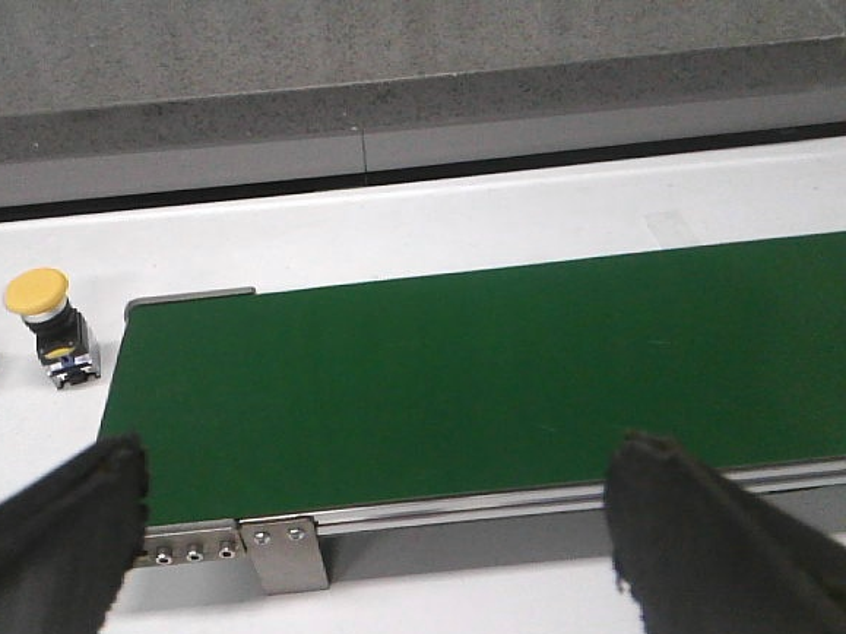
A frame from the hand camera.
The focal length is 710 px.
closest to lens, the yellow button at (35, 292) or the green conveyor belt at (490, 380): The green conveyor belt.
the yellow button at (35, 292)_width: 1.4 inches.
